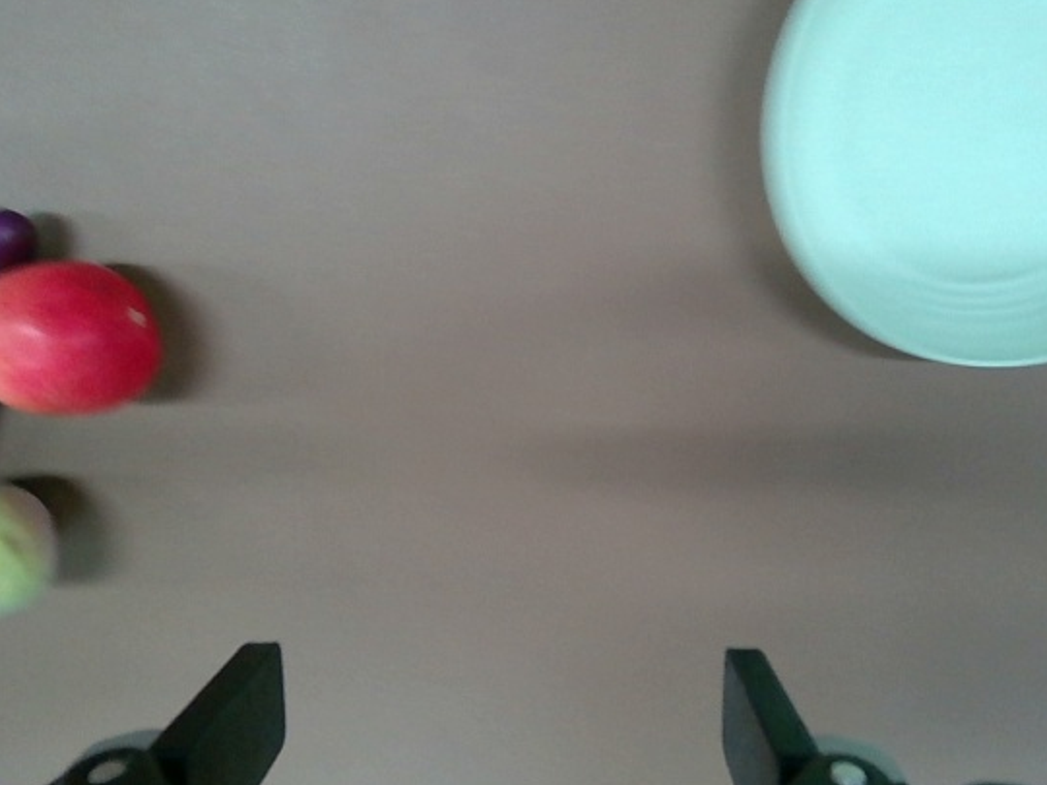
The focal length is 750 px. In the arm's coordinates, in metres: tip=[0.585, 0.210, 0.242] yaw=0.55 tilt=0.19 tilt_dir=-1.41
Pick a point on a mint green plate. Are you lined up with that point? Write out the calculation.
Mint green plate: pixel (970, 119)
Going straight down, the gripper lands at: (566, 375)
Error right in the image ≈ 0.187 m
Error up in the image ≈ 0.125 m
Image right, in the arm's axes = (cos(yaw), sin(yaw)) = (cos(0.55), sin(0.55)) = (0.853, 0.523)
Image up, in the arm's axes = (-sin(yaw), cos(yaw)) = (-0.523, 0.853)
Move = error right × image right + error up × image up = 0.187 × (0.853, 0.523) + 0.125 × (-0.523, 0.853) = (0.094, 0.204) m
New position = tip + move = (0.585, 0.210) + (0.094, 0.204) = (0.679, 0.414) m
Length of the move = √(0.094² + 0.204²) = 0.225 m
Lined up (within 0.02 m)? 0.225 ≥ 0.02, so no
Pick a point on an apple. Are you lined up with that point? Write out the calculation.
Apple: pixel (61, 340)
Going straight down, the gripper lands at: (566, 375)
Error right in the image ≈ -0.231 m
Error up in the image ≈ 0.033 m
Image right, in the arm's axes = (cos(yaw), sin(yaw)) = (cos(0.55), sin(0.55)) = (0.853, 0.523)
Image up, in the arm's axes = (-sin(yaw), cos(yaw)) = (-0.523, 0.853)
Move = error right × image right + error up × image up = -0.231 × (0.853, 0.523) + 0.033 × (-0.523, 0.853) = (-0.214, -0.093) m
New position = tip + move = (0.585, 0.210) + (-0.214, -0.093) = (0.371, 0.117) m
Length of the move = √((-0.214)² + (-0.093)²) = 0.233 m
Lined up (within 0.02 m)? 0.233 ≥ 0.02, so no
